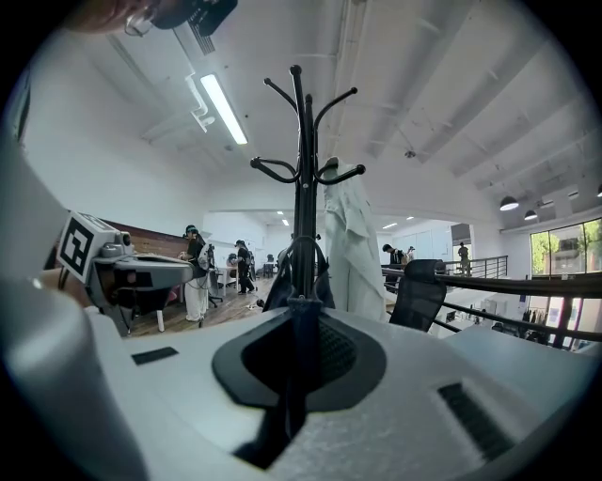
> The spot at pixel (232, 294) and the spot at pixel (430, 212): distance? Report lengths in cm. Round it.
556
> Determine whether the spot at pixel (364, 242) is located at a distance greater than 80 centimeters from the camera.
no
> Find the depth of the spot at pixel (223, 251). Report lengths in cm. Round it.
368
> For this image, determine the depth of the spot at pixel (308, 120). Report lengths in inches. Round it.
14
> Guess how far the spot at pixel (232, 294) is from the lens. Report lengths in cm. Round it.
337
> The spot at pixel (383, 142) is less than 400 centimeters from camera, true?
yes
